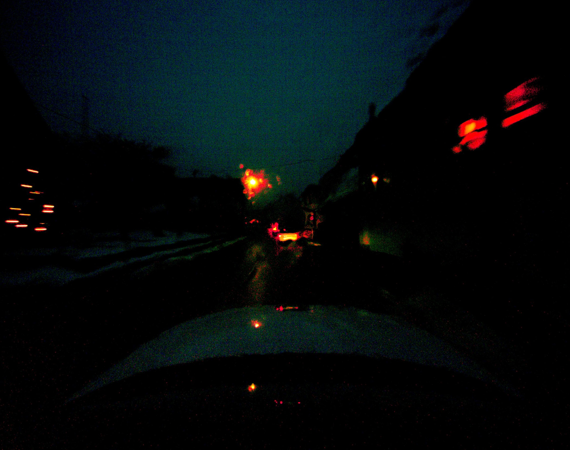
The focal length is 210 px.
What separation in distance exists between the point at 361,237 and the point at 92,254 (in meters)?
13.4

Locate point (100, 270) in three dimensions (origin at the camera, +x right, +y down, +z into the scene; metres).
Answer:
(-6.29, 1.54, 7.12)

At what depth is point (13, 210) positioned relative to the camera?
978 cm

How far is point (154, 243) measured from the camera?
481 inches

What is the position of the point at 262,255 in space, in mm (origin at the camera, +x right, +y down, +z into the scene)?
(-1342, 1585, 10781)

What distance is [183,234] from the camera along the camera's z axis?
834 inches

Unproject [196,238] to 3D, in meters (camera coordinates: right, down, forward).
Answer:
(-6.81, 1.10, 15.63)

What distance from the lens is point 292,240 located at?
17.3 m

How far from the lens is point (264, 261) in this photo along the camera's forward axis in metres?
9.02

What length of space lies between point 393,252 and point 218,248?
422 inches

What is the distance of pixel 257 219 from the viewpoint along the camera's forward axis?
7396 cm

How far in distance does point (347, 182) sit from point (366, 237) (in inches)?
338

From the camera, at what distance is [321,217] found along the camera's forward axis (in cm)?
2395

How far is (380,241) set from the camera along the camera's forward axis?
40.4 ft

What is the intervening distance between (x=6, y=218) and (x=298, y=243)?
667 inches

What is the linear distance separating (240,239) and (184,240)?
340 inches

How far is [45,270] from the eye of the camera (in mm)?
6572
